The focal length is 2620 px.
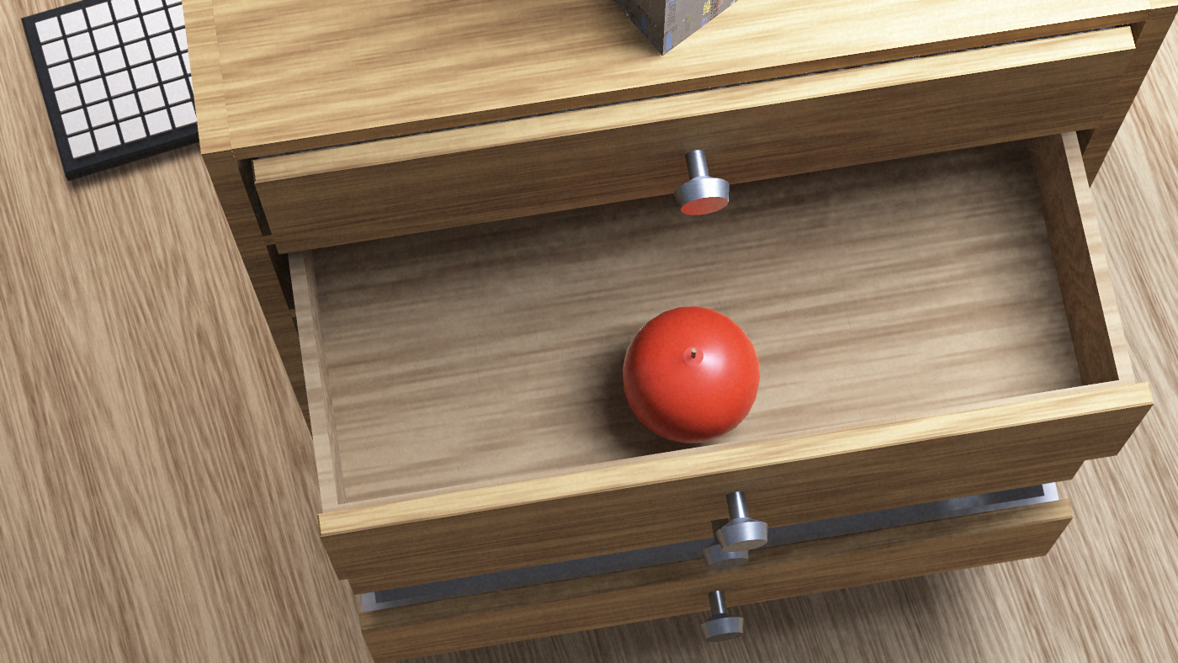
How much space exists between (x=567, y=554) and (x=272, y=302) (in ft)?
0.758

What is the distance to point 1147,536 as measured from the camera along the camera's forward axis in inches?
71.18

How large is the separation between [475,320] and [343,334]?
0.242 ft

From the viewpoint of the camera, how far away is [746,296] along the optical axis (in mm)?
1463

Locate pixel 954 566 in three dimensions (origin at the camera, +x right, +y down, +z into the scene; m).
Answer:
(0.230, 0.148, 1.650)

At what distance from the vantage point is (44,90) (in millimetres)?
1898

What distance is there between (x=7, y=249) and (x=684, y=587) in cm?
59.8

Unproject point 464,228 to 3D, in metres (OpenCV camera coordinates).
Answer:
(-0.070, -0.058, 1.476)

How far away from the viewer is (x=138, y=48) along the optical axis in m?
1.904

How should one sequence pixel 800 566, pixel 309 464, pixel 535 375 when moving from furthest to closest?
pixel 309 464 → pixel 800 566 → pixel 535 375

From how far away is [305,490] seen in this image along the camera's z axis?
71.66 inches

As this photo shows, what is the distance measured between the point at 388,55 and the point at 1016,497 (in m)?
0.610

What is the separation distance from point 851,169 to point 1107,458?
1.437ft

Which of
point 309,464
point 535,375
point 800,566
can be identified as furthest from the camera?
point 309,464

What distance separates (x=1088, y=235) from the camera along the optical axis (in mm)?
1387

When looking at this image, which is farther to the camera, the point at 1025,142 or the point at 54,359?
the point at 54,359

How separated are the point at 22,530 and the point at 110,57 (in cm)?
35.1

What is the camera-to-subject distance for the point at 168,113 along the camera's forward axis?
1892 mm

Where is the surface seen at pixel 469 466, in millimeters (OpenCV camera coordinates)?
(-65, 74, 1434)

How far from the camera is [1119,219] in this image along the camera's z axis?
73.98 inches

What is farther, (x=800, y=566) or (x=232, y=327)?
(x=232, y=327)

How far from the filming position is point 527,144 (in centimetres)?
125.9
